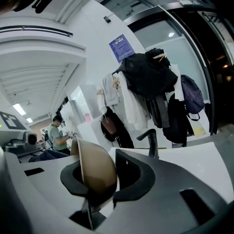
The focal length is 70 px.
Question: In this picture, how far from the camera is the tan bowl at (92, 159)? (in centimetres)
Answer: around 8cm

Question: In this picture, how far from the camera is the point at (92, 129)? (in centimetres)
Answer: around 101cm

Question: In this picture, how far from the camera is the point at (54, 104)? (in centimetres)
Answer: around 281cm

